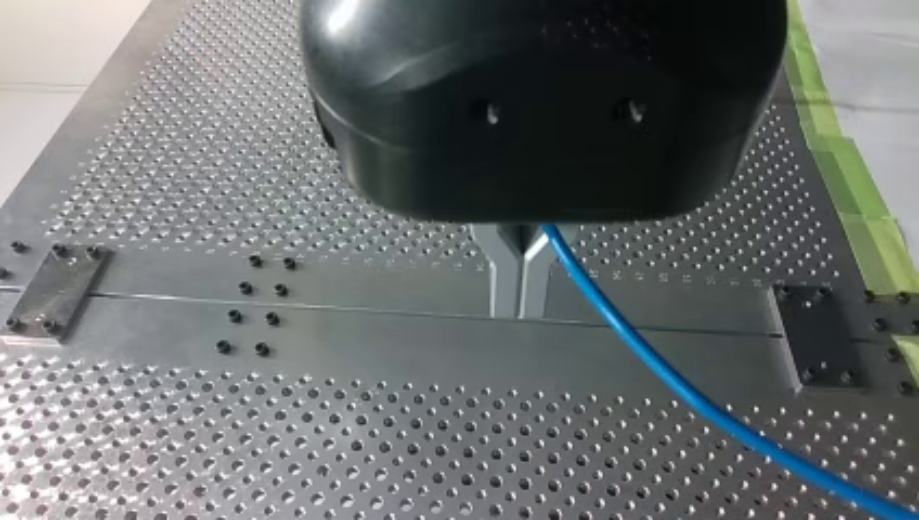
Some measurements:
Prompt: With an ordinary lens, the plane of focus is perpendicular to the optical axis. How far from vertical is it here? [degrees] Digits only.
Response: 49

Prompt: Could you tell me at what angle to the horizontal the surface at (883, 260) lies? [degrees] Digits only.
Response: 0

